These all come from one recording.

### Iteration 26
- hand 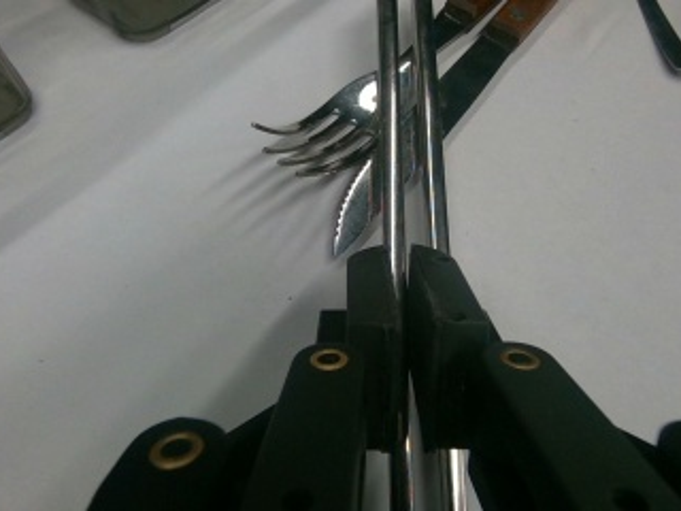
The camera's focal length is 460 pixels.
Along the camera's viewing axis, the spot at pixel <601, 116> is 160 mm out.
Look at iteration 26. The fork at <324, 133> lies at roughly 145 mm from the camera.

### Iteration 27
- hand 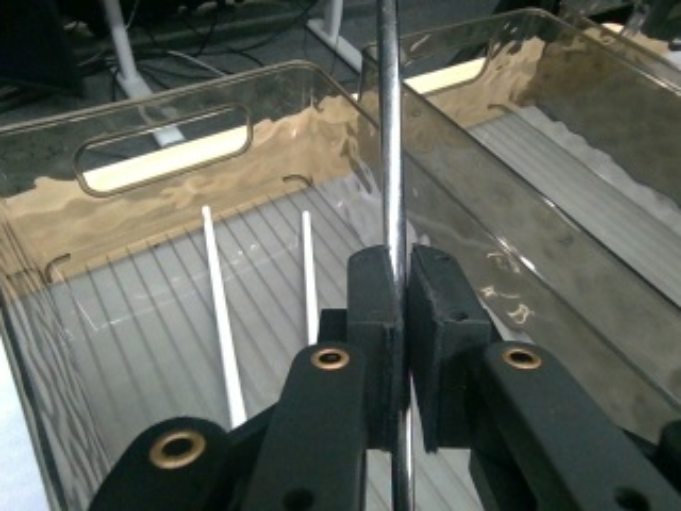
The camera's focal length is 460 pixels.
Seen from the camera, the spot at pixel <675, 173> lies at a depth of 287 mm.
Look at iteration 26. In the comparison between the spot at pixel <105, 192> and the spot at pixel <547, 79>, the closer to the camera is the spot at pixel <105, 192>.

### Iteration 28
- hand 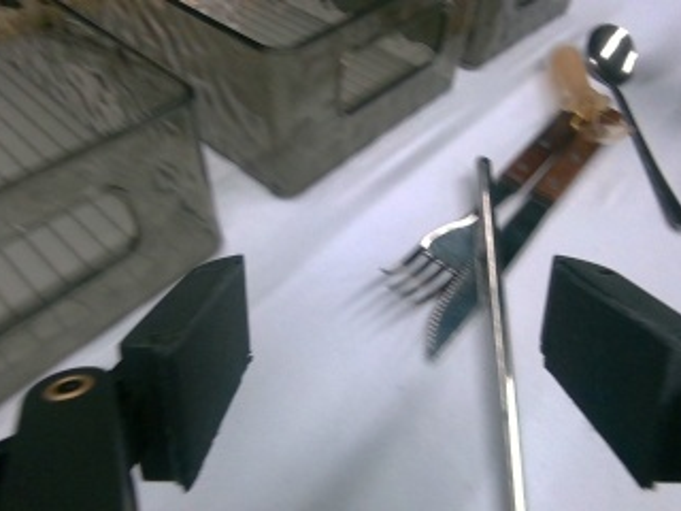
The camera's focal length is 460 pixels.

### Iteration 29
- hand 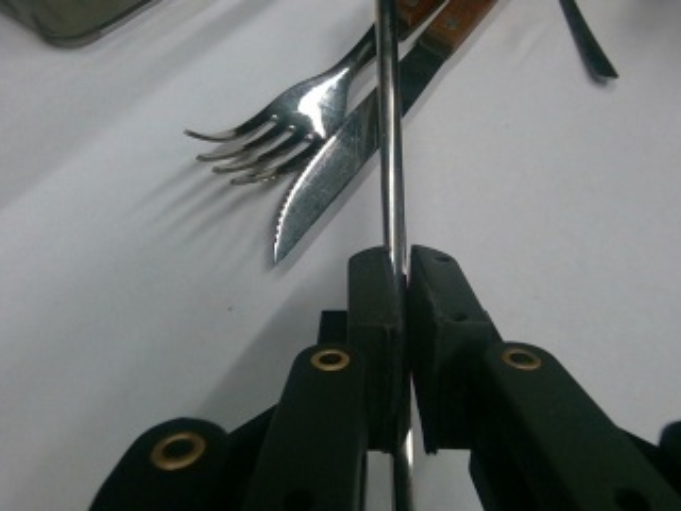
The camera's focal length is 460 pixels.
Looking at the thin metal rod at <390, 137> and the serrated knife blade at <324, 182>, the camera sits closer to the thin metal rod.

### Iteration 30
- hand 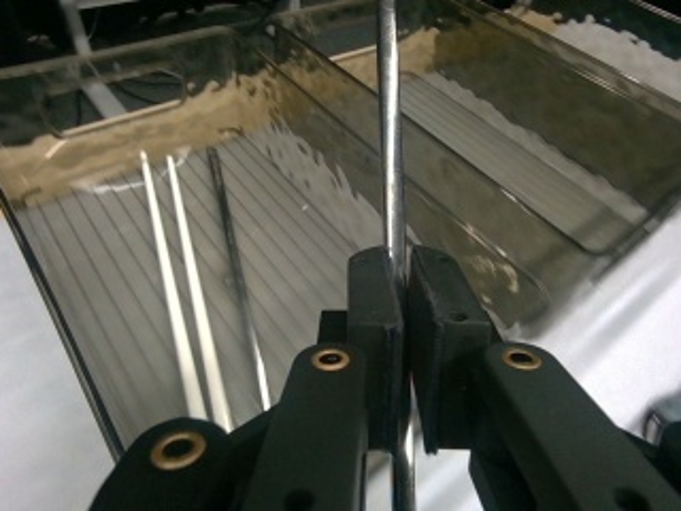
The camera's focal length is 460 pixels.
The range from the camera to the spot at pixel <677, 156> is 298 mm.
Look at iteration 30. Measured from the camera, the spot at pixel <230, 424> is 210 mm away.
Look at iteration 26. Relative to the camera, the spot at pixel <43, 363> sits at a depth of 110 mm.
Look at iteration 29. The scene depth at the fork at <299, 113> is 152 mm.
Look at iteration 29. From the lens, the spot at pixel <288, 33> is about 174 mm away.
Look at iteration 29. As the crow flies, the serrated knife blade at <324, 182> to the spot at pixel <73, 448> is 93 mm.
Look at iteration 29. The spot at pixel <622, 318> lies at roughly 135 mm from the camera.
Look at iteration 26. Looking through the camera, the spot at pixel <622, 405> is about 114 mm away.
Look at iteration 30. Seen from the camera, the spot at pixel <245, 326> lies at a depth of 243 mm.
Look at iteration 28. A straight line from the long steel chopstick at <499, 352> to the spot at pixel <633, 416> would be 113 mm long.
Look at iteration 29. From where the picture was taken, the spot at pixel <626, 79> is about 191 mm away.
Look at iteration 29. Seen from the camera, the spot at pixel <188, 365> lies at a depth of 113 mm.
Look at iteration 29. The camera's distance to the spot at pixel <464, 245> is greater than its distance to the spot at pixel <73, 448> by 38 mm.
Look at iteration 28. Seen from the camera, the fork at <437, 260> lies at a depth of 207 mm.
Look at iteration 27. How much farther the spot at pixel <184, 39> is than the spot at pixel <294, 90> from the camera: 1391 mm.
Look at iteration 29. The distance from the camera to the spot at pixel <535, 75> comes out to 183 mm.
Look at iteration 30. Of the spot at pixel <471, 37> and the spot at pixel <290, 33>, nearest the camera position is the spot at pixel <290, 33>.
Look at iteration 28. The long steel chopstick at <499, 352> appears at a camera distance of 184 mm.
